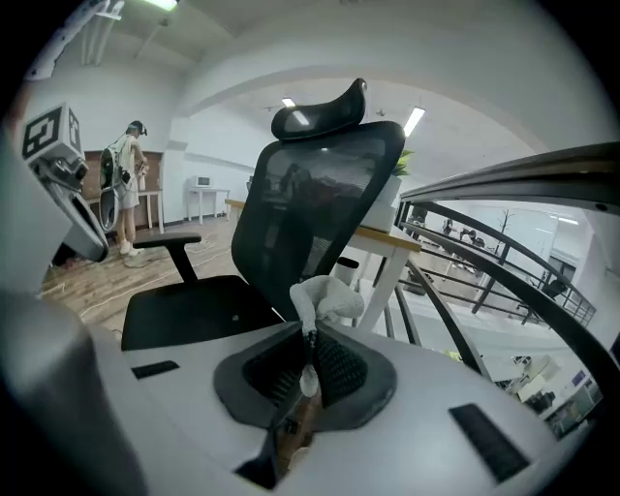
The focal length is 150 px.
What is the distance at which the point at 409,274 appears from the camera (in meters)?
1.337

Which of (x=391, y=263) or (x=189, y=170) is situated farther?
(x=189, y=170)

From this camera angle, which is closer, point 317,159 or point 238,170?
point 317,159

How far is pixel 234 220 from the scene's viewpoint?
64.8cm

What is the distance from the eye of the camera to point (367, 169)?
0.244 metres

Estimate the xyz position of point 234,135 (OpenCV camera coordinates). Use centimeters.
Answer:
(-192.5, -289.0, 287.3)

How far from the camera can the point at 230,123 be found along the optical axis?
8.490ft

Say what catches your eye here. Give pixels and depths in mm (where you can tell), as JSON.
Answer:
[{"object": "person", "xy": [127, 189]}, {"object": "cloth", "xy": [326, 299]}, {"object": "desk", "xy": [387, 237], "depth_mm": 410}]

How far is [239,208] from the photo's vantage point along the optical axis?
61.5 cm

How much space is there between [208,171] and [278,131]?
351.6 cm

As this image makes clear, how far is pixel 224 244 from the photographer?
6.504 feet

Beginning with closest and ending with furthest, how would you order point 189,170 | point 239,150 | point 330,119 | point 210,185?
point 330,119, point 189,170, point 210,185, point 239,150

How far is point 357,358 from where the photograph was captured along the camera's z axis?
0.204ft

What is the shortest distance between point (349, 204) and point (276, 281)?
262mm

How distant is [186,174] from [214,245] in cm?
195.1

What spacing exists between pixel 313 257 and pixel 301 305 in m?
0.194

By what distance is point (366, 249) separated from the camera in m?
0.458

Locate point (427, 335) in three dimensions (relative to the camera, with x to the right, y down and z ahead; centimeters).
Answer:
(88.1, 65.2, 83.9)
